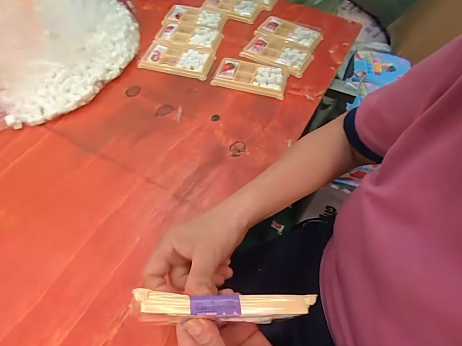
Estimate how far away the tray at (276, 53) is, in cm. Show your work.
Endpoints: (247, 44), (307, 66)
Actual size: about 13.3 cm
Size in the image = sqrt((307 - 247)^2 + (66 - 44)^2) = 64 px
Focal length: about 290 px
Depth = focal length * actual size / size in the image = 290 * 13.3 / 64 = 60.3 cm
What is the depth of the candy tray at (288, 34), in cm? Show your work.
Endpoints: (260, 25), (319, 42)
Actual size: about 13.6 cm
Size in the image = sqrt((319 - 260)^2 + (42 - 25)^2) = 61 px
Depth = focal length * actual size / size in the image = 290 * 13.6 / 61 = 64.7 cm
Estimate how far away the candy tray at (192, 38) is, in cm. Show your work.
Endpoints: (160, 29), (221, 41)
Actual size: about 13.4 cm
Size in the image = sqrt((221 - 160)^2 + (41 - 29)^2) = 62 px
Depth = focal length * actual size / size in the image = 290 * 13.4 / 62 = 62.7 cm
